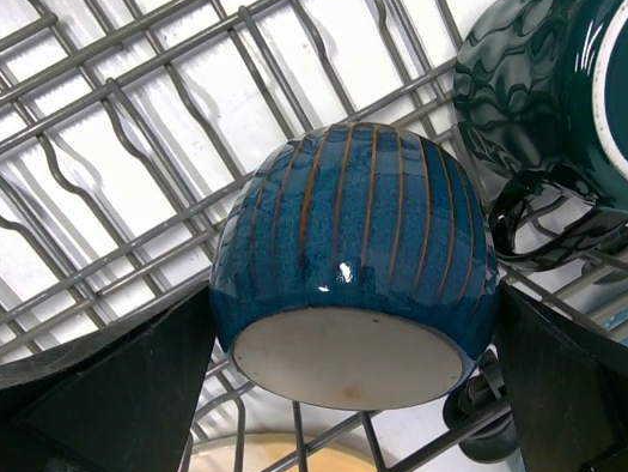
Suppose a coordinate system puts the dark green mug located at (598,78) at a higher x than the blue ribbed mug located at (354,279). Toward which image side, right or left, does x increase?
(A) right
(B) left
A
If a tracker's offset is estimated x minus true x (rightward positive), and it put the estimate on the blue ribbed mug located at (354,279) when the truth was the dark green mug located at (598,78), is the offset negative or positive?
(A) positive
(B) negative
B
